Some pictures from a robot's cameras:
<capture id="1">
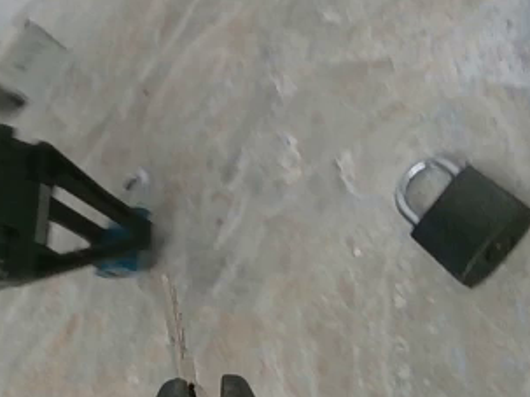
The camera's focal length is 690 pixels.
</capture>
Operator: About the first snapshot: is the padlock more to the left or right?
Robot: Right
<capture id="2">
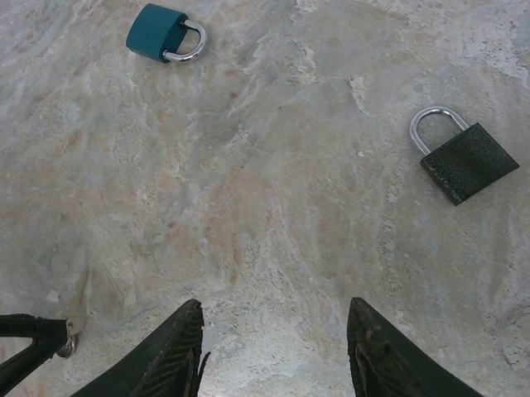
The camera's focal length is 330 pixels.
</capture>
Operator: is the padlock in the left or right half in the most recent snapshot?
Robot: Right
